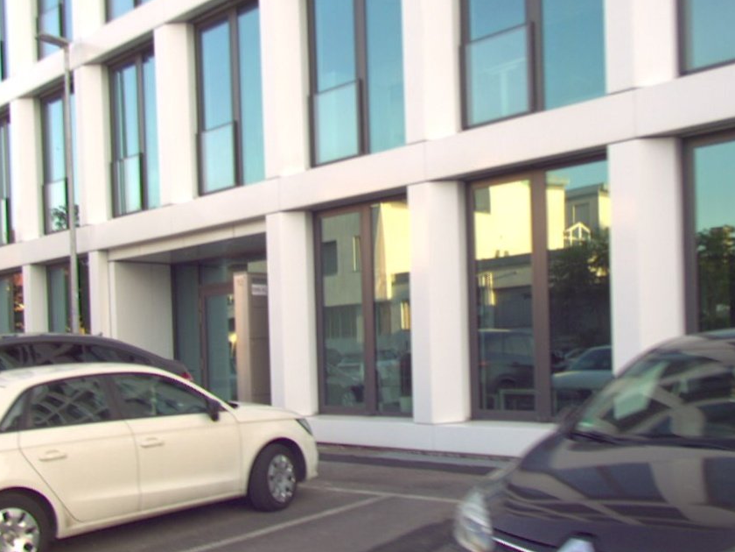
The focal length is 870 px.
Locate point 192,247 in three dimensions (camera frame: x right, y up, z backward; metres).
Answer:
(-2.90, 0.44, -14.43)

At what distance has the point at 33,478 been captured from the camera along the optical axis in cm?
595

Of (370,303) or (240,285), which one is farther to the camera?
(240,285)

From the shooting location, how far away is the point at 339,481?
9.21 metres

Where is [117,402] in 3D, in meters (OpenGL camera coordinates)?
(-1.92, -0.94, -6.56)

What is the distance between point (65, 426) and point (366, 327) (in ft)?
19.7

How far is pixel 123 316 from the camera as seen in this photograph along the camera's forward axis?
1612 centimetres

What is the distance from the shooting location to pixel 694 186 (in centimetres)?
900

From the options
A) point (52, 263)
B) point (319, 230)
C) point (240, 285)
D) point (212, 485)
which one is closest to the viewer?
point (212, 485)

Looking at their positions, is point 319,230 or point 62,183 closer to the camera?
point 319,230

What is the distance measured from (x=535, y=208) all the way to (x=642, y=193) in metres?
1.49

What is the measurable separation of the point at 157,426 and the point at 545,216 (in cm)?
529

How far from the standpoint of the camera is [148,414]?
6.82 metres

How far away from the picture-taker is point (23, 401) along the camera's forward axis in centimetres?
622

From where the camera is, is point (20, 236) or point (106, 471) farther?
point (20, 236)

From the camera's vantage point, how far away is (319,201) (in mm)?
12101

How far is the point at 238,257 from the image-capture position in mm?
15578

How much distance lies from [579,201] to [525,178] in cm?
4806

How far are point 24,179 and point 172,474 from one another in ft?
43.2

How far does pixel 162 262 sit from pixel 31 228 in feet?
11.0

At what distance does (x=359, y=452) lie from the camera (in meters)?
11.4

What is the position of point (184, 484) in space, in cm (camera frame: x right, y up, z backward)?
(-148, -163, -687)

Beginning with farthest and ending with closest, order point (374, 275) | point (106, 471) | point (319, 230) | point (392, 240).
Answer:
point (392, 240) → point (319, 230) → point (374, 275) → point (106, 471)
